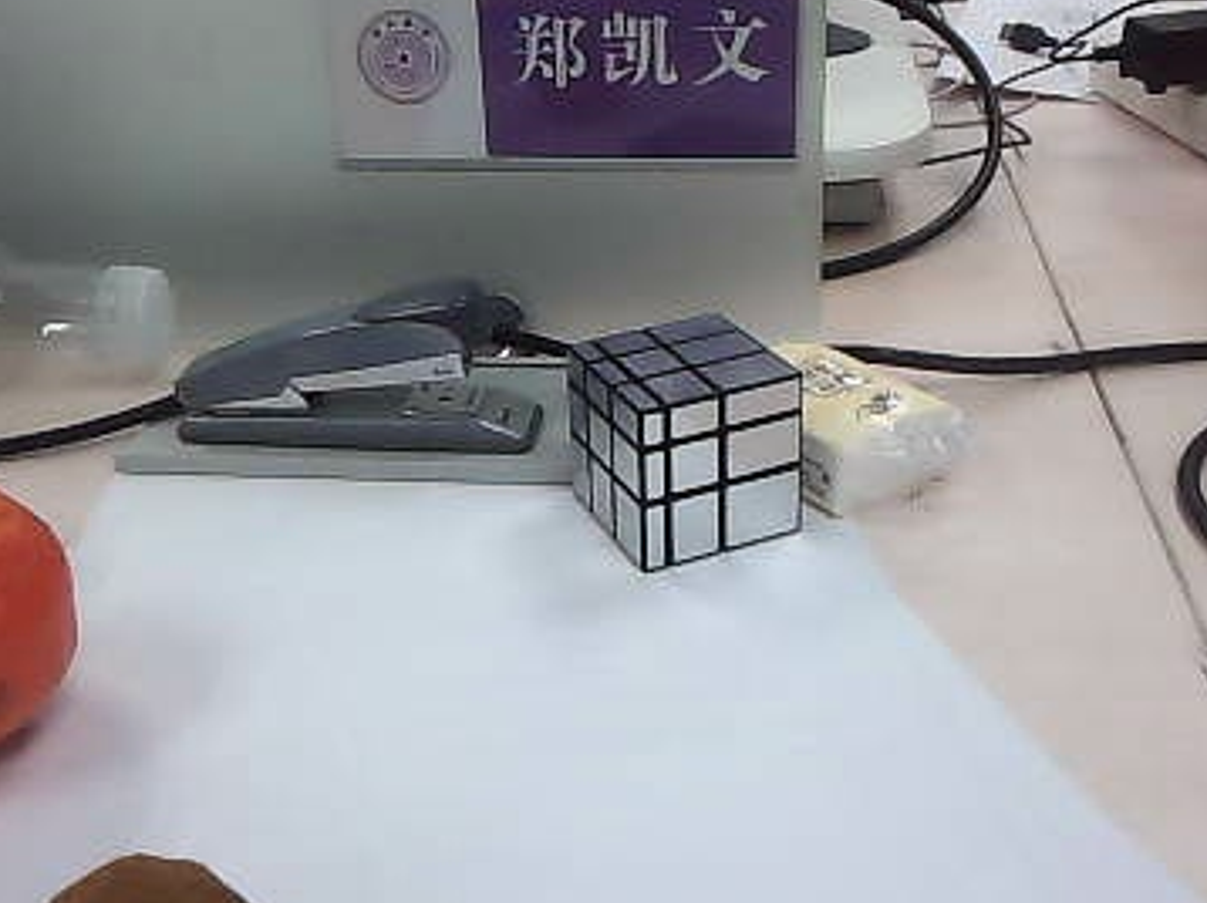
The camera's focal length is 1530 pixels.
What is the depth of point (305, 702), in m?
0.437
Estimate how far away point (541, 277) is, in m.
0.624
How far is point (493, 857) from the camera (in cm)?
37.6
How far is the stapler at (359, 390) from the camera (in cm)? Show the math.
Real size ≈ 5.3 cm
Edges: (359, 304), (359, 449)
Size in the image = 449 - 304 = 145 px
Depth = focal length * real size / size in the image = 1530 * 5.3 / 145 = 55.9 cm
